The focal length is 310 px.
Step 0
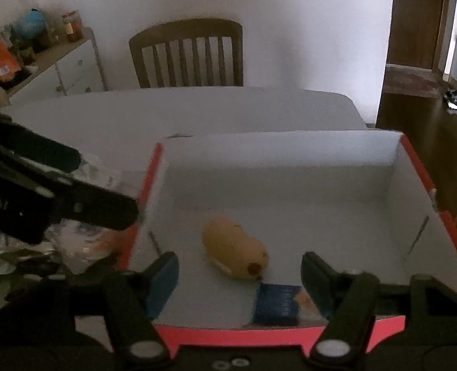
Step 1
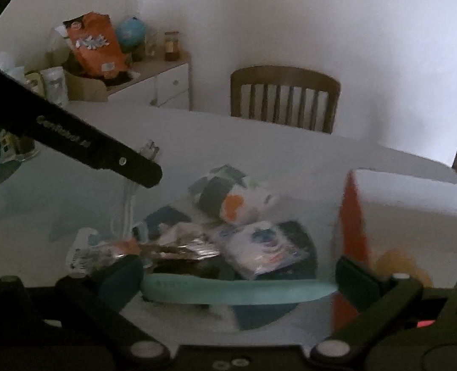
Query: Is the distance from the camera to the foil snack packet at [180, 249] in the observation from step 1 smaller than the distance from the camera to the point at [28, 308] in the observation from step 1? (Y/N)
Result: N.
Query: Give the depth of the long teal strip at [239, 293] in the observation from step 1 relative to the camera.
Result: 123 millimetres.
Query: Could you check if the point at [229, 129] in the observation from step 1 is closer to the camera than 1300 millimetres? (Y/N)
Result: Y.
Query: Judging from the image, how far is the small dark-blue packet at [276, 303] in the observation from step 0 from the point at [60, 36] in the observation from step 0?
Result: 1274 millimetres.
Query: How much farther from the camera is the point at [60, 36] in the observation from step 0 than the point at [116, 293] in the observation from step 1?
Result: 953 millimetres.
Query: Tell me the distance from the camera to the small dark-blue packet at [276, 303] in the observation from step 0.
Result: 287 millimetres.
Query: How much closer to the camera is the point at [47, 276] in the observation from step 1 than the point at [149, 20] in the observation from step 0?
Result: 707 millimetres.
